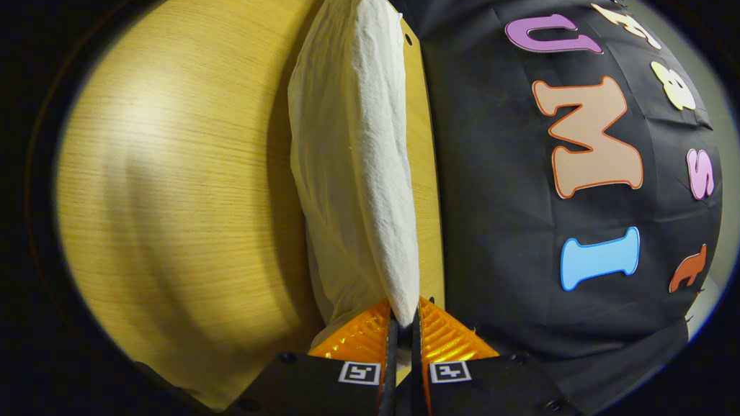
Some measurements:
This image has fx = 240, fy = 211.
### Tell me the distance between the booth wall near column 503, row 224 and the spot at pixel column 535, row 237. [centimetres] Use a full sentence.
Between the booth wall near column 503, row 224 and the spot at pixel column 535, row 237, the distance is 10.3 cm.

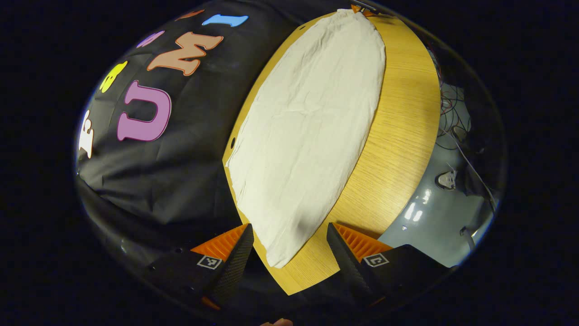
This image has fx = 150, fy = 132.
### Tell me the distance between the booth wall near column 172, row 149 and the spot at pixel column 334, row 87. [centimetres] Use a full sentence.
Between the booth wall near column 172, row 149 and the spot at pixel column 334, row 87, the distance is 67.9 cm.

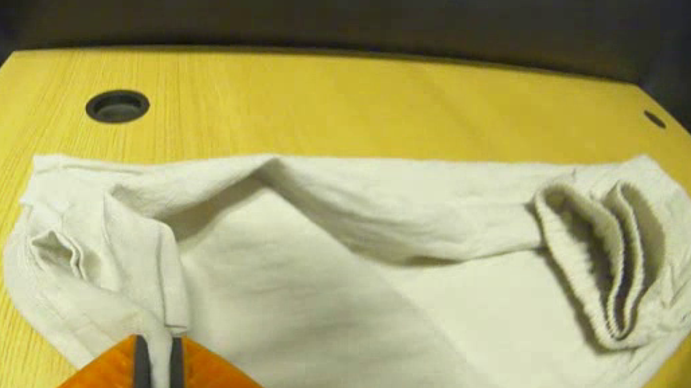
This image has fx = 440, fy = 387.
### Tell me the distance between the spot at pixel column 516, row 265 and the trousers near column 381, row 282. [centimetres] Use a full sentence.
Between the spot at pixel column 516, row 265 and the trousers near column 381, row 282, the distance is 10.6 cm.

